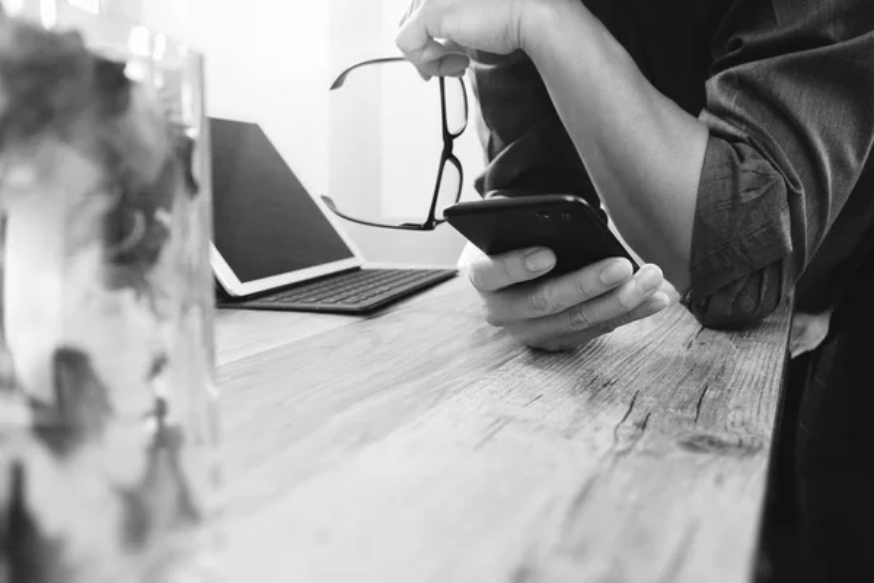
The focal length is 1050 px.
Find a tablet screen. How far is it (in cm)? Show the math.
Location: (264, 209)
Opposite edges: (211, 118), (300, 268)
Size in pixels = √((300 − 211)² + (268 − 118)²) = 174 px
Real size ≈ 15.3 cm
Depth = focal length × real size ÷ size in pixels = 1050 × 15.3 ÷ 174 = 92.3 cm
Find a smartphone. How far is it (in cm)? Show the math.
Location: (539, 229)
Opposite edges: (443, 213), (630, 252)
Size in pixels = √((630 − 443)² + (252 − 213)²) = 191 px
Real size ≈ 11.2 cm
Depth = focal length × real size ÷ size in pixels = 1050 × 11.2 ÷ 191 = 61.6 cm
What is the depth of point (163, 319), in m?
0.423
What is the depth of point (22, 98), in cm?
40.2
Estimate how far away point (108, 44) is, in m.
0.413
